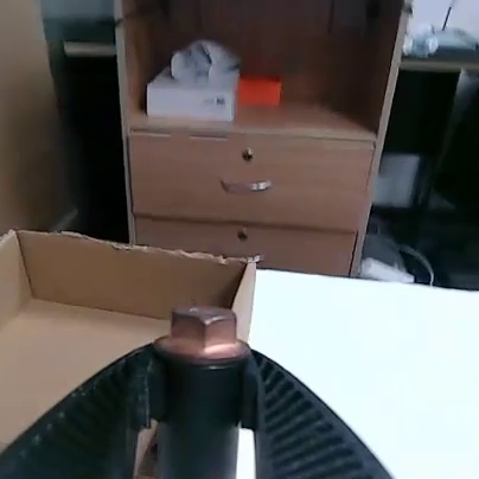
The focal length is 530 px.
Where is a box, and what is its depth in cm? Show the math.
Pixel: (170, 99)
Edges: (146, 91), (235, 98)
Size in the image = √((235 - 146)² + (98 - 91)²) = 89 px
Physical size ≈ 18.5 cm
Distance = focal length · physical size / size in the image = 530 · 18.5 / 89 = 110.2 cm
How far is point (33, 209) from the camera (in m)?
1.406
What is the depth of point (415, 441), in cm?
26.6
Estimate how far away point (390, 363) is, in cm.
31.6
